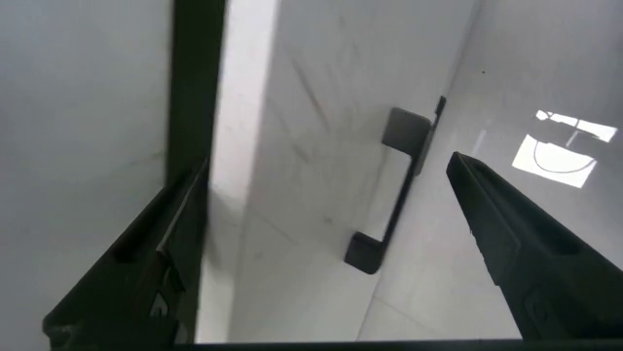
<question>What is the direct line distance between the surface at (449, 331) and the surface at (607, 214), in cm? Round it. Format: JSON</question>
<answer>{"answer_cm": 29}</answer>
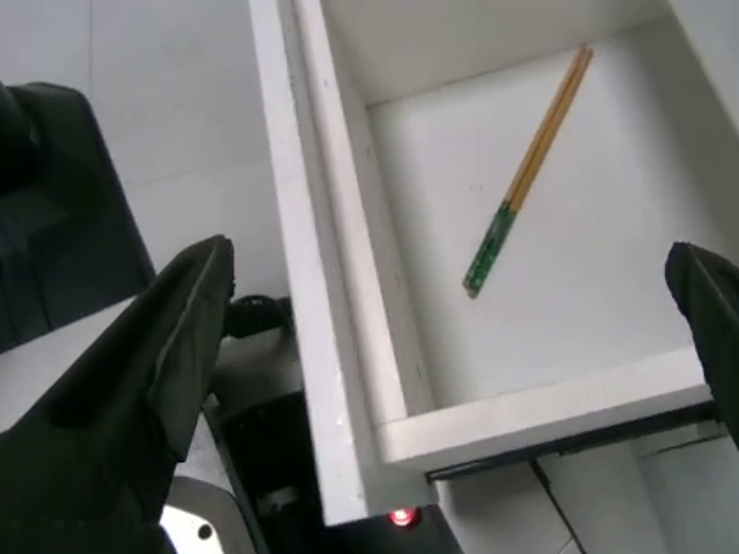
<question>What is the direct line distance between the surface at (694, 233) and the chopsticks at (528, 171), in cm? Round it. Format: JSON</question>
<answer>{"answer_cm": 13}</answer>
